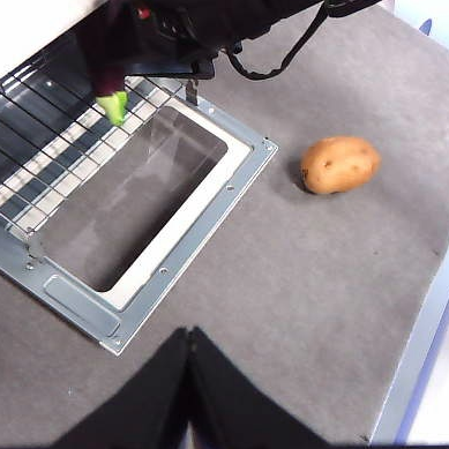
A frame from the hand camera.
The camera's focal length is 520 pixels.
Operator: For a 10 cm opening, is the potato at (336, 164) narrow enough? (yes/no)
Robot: yes
